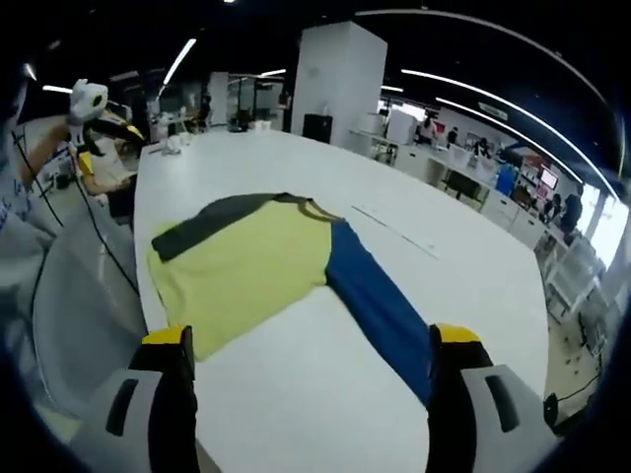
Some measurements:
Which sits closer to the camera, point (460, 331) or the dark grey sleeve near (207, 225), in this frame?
point (460, 331)
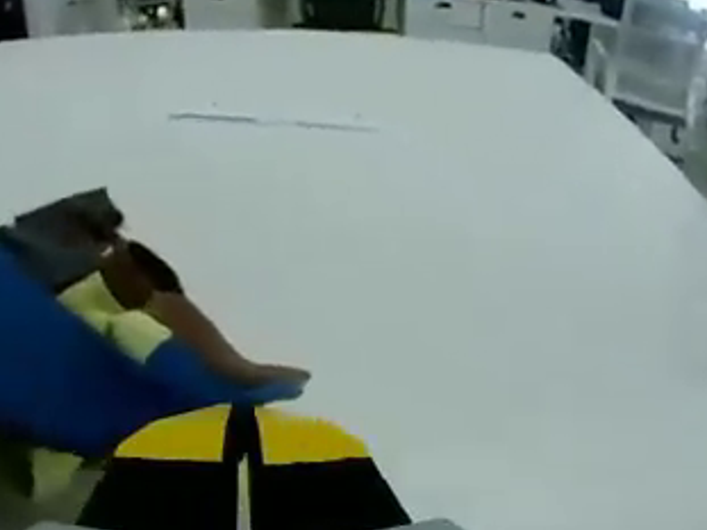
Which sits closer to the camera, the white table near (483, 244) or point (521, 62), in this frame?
white table near (483, 244)
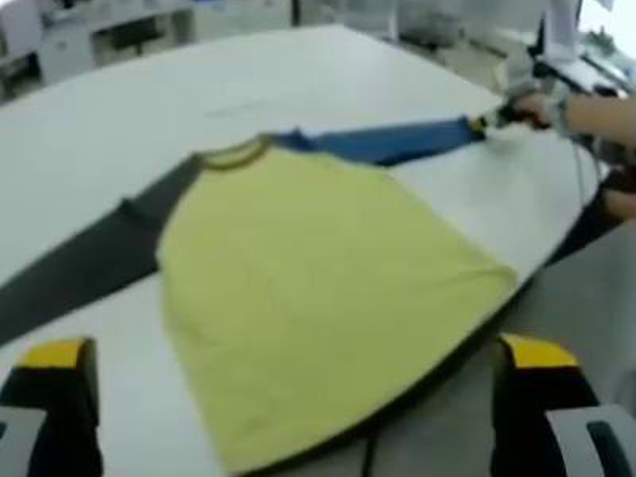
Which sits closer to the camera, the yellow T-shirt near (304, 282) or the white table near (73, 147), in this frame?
yellow T-shirt
